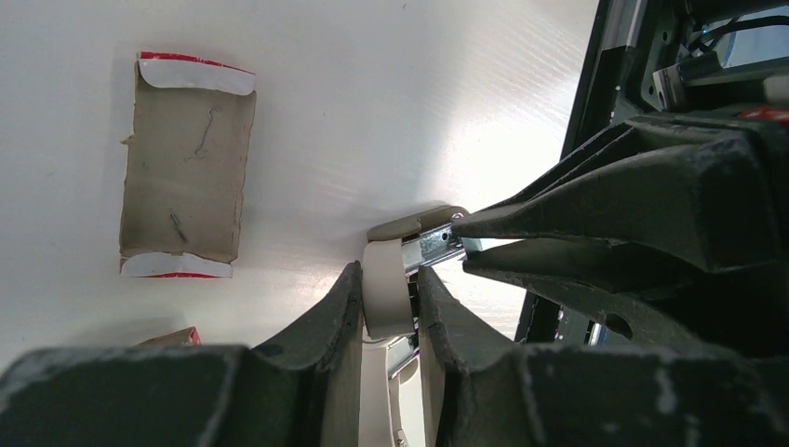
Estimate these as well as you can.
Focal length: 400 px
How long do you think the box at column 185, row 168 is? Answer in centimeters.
7.8 cm
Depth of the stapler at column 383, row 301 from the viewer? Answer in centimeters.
13.4 cm
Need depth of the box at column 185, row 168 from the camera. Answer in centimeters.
14.9 cm
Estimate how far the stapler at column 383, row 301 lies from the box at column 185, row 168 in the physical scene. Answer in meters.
0.089 m
